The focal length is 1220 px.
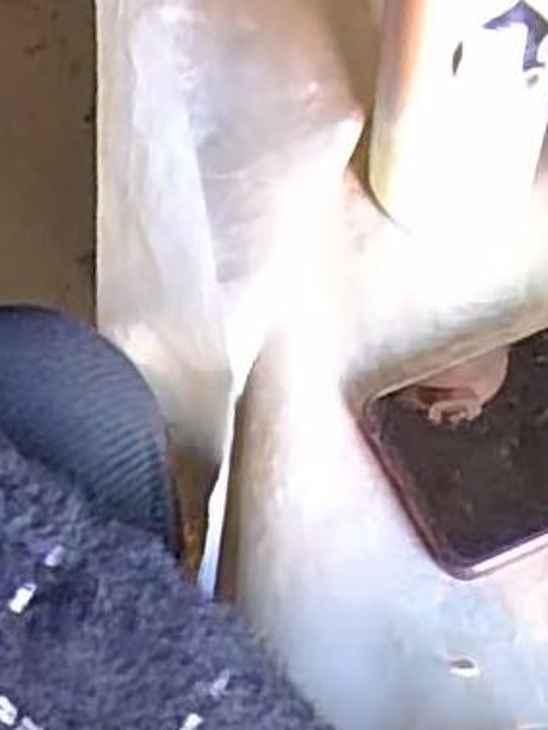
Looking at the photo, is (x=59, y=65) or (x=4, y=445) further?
(x=59, y=65)

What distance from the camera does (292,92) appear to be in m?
0.49

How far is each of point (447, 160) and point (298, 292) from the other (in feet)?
0.26

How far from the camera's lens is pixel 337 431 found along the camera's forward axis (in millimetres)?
436

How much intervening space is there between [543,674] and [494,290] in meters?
0.16

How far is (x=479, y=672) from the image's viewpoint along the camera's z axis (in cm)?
38.4

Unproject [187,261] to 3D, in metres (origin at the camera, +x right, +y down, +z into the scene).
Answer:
(-0.029, -0.035, 0.412)

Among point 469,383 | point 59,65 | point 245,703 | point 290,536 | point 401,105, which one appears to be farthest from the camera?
point 59,65

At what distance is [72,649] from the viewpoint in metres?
0.28

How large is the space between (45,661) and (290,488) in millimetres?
152

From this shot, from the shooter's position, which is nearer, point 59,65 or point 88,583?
point 88,583

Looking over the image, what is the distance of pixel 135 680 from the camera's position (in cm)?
28.4

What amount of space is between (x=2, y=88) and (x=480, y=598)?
98.4 cm

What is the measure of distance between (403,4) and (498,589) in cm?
20.7

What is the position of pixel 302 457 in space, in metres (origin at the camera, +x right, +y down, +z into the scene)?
(0.010, 0.032, 0.427)

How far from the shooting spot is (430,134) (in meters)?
0.46

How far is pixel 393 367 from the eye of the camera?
17.75 inches

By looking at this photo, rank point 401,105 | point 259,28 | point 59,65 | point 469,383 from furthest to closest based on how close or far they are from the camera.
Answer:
point 59,65 → point 469,383 → point 259,28 → point 401,105

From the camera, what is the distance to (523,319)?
47.2 cm

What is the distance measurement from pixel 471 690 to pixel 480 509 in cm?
6.8

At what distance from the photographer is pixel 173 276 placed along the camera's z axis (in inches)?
16.34

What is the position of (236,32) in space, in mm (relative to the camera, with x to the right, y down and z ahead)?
(-16, -141, 513)

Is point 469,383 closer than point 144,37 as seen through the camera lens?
No
